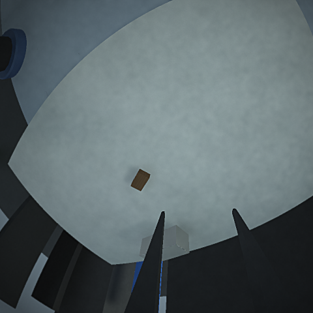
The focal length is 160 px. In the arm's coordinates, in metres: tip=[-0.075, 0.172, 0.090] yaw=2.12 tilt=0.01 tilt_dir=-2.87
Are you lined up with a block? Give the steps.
Block: pixel (140, 180)
Where the gripper would land: (192, 164)
Offset right in the picture ≈ -0.073 m
Offset up in the picture ≈ -0.018 m
Picture right, in the arm's axes = (cos(yaw), sin(yaw)) = (cos(2.12), sin(2.12)) = (-0.522, 0.853)
Picture up, in the arm's axes = (-sin(yaw), cos(yaw)) = (-0.853, -0.522)
Move = offset right × picture right + offset up × picture up = -0.073 × (-0.522, 0.853) + (-0.018) × (-0.853, -0.522) = (0.053, -0.053) m
Goal = tip + move = (-0.075, 0.172) + (0.053, -0.053) = (-0.022, 0.119) m
Length of the move = √(0.053² + (-0.053)²) = 0.075 m
Lined up (within 0.02 m)? 0.075 ≥ 0.02, so no
